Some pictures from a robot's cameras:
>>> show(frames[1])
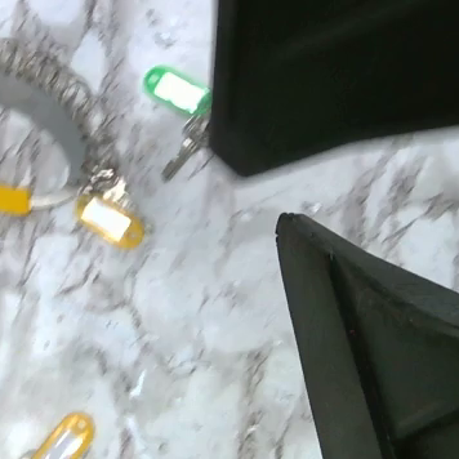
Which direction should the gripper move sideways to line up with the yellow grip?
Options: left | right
left
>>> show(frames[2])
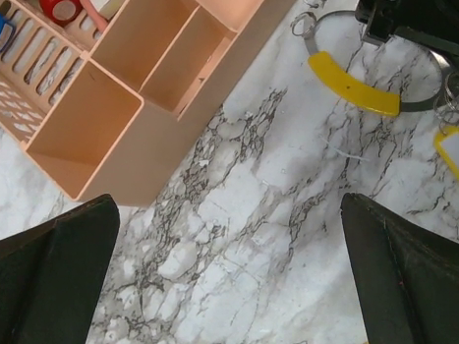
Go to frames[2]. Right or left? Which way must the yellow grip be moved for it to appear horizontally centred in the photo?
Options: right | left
left
